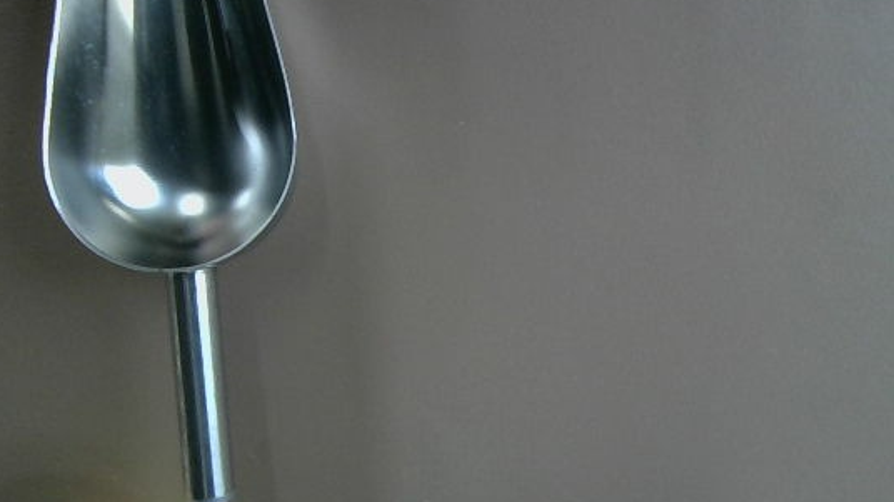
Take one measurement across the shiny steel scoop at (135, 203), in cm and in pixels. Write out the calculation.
Real size ≈ 8.7 cm
Edges: (52, 203), (282, 203)
Size in the image = 282 - 52 = 230 px
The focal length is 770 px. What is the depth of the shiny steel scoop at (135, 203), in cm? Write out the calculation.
Depth = focal length * real size / size in the image = 770 * 8.7 / 230 = 29.1 cm
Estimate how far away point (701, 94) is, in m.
0.33
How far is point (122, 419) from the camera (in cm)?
35.9
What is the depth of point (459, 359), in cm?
35.5
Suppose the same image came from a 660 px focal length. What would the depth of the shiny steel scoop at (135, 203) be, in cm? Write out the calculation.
Depth = focal length * real size / size in the image = 660 * 8.7 / 230 = 25.0 cm
